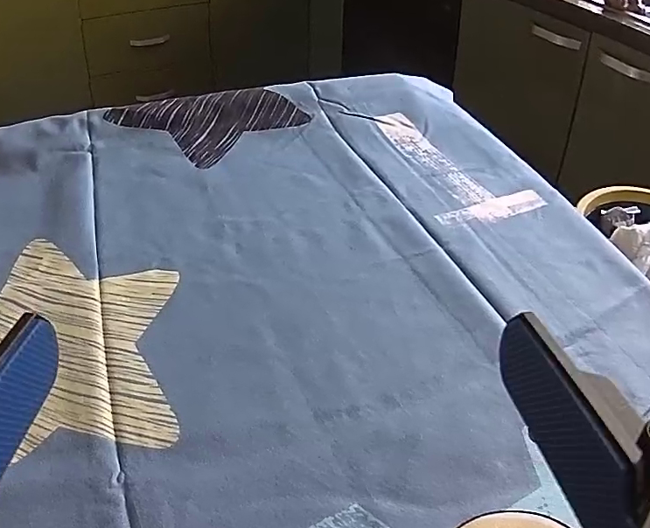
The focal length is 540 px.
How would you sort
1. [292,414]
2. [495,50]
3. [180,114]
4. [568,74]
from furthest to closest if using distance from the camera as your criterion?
[495,50], [568,74], [180,114], [292,414]

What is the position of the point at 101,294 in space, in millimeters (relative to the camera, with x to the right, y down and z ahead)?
(-164, 26, 376)

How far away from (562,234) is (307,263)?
23.1 cm

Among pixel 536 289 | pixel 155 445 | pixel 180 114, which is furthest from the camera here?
pixel 180 114

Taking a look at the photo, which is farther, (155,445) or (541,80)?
(541,80)

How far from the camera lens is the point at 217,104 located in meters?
0.583

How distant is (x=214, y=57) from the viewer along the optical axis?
189.3 cm

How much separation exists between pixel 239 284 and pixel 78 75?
1690mm

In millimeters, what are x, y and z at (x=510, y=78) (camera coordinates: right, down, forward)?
(430, -406, 1121)

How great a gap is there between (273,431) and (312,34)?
193.0 centimetres

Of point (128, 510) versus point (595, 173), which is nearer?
point (128, 510)

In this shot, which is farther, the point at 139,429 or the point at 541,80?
the point at 541,80

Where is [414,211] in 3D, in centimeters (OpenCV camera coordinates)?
(7.9, -4.6, 47.3)

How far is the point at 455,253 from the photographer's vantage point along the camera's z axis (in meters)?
0.430

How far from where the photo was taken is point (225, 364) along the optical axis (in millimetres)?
337

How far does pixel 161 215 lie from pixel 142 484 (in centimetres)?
25.2

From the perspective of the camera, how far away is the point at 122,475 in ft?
0.882

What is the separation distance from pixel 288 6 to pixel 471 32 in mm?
954

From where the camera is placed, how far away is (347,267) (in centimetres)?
41.4

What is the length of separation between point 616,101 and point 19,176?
972 mm

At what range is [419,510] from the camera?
266 millimetres

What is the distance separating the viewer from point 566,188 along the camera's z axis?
3.493 feet

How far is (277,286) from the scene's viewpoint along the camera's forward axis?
39.5 centimetres
